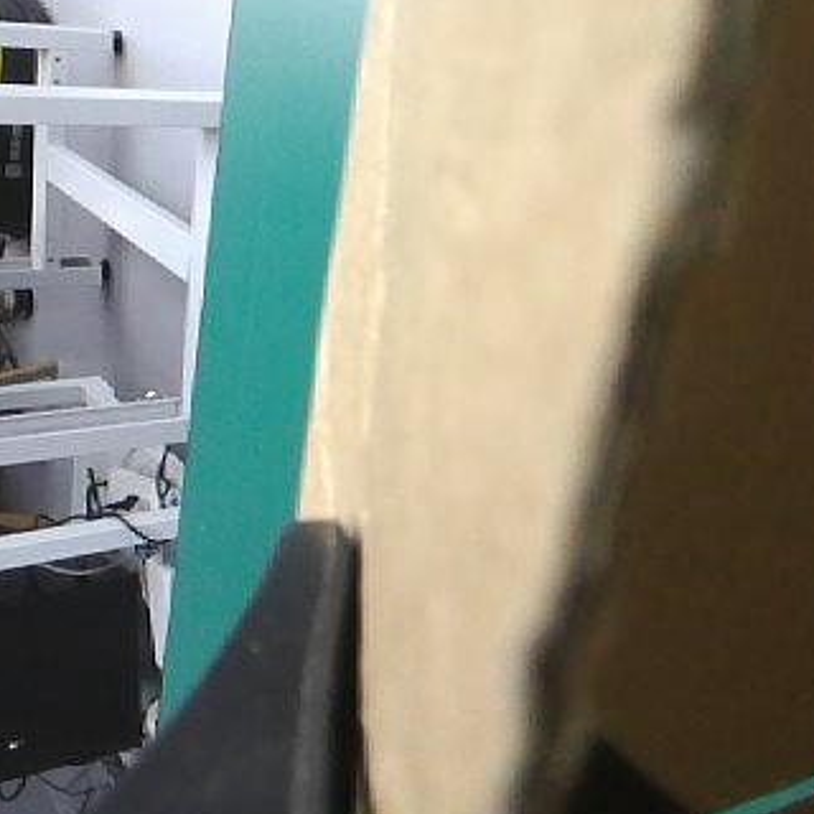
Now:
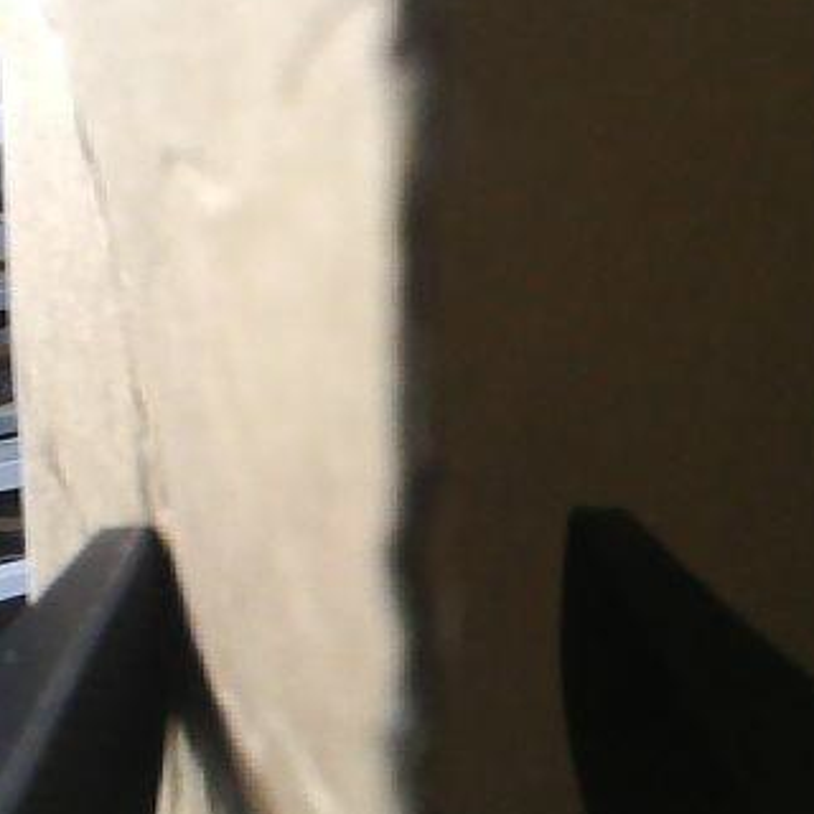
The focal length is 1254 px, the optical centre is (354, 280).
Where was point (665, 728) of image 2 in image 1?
on the gripper
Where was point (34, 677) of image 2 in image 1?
on the gripper
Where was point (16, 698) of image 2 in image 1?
on the gripper
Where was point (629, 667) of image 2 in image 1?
on the gripper
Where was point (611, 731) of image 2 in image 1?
on the gripper
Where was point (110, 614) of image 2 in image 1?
on the gripper
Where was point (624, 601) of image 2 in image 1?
on the gripper
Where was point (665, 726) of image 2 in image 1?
on the gripper
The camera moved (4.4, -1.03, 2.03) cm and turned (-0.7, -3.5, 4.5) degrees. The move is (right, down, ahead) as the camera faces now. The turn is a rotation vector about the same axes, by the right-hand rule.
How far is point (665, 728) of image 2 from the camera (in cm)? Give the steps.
In image 1: it moves with the camera, so can't triangulate
Estimated depth ≈ 8.8 cm
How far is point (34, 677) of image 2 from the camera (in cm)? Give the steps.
In image 1: it moves with the camera, so can't triangulate
Estimated depth ≈ 8.8 cm
